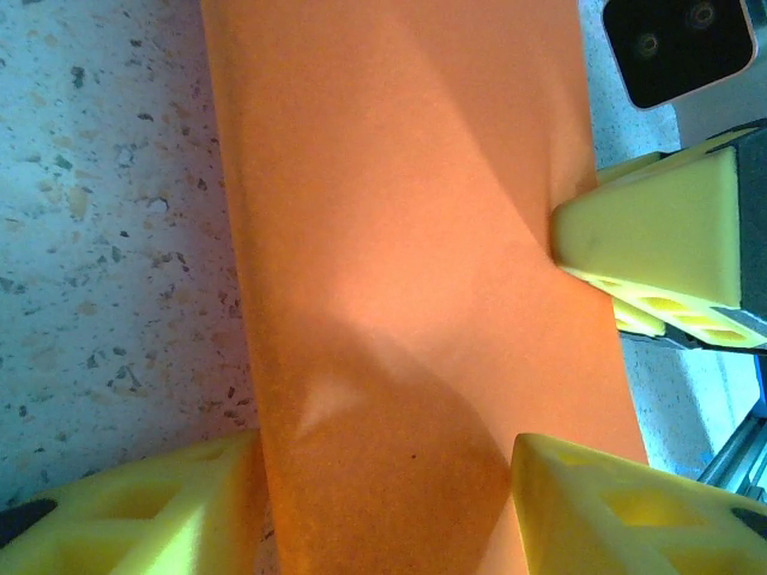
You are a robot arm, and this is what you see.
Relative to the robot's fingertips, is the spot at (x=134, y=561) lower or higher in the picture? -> Lower
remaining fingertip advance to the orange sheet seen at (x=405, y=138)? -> 3.8cm
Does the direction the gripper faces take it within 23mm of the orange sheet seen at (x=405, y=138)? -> No
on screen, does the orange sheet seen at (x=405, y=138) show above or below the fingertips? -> Above
